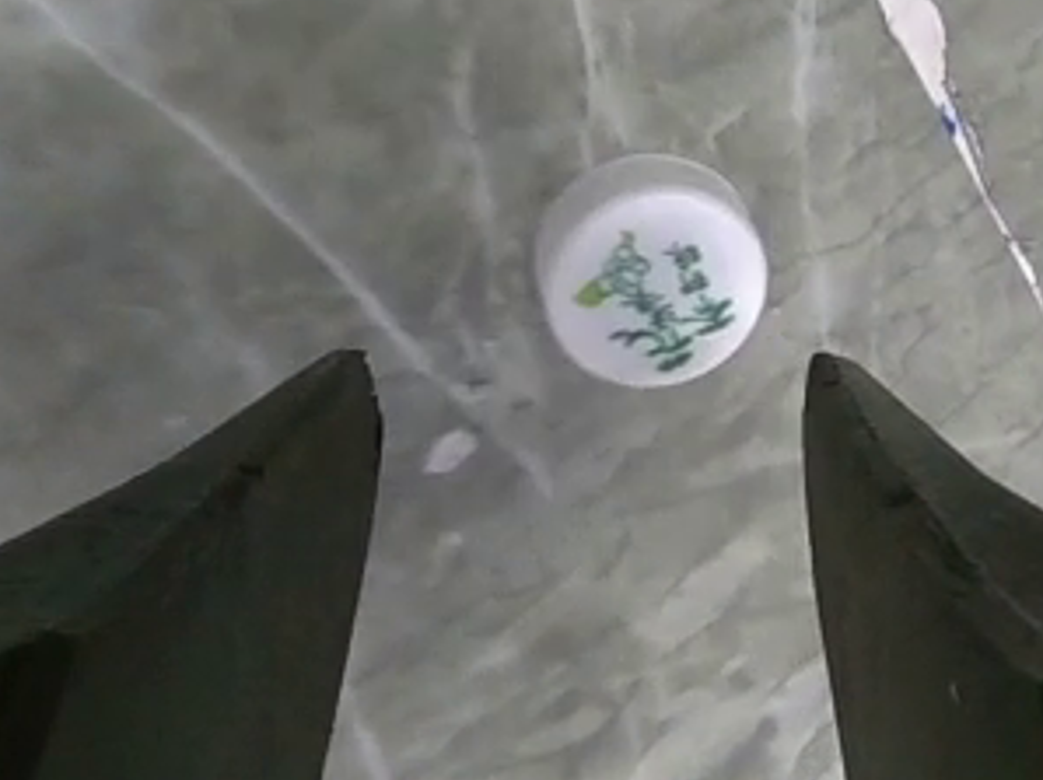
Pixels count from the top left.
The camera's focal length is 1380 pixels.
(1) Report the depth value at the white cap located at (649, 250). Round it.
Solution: ~0.18 meters
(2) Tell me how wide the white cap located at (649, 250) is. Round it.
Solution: ~0.03 meters
